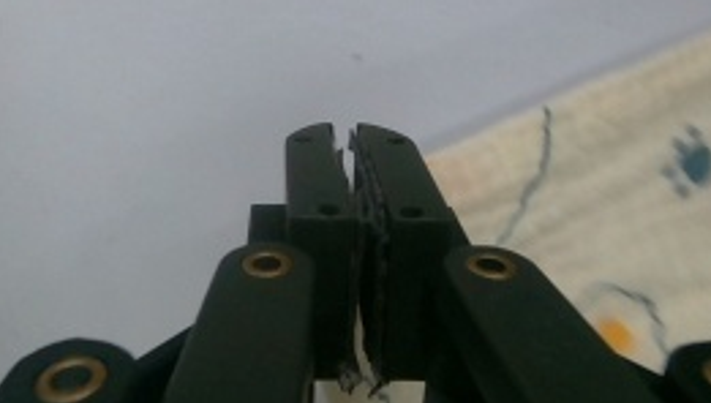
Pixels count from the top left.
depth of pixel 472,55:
20.5 cm
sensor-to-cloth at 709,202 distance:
17.3 cm
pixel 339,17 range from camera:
21.1 cm
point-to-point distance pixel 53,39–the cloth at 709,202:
21.3 cm
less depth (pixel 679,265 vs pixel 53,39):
pixel 679,265
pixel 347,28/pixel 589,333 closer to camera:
pixel 589,333
